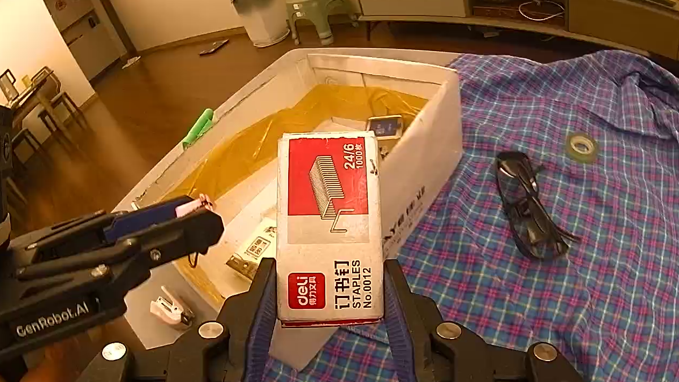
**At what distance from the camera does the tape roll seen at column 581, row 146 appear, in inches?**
13.0 inches

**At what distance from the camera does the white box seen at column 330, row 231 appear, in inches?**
4.5 inches

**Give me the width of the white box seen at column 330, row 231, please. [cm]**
3.6 centimeters

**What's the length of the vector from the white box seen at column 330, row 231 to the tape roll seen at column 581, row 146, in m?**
0.391 meters

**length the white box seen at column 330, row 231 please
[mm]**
70 millimeters

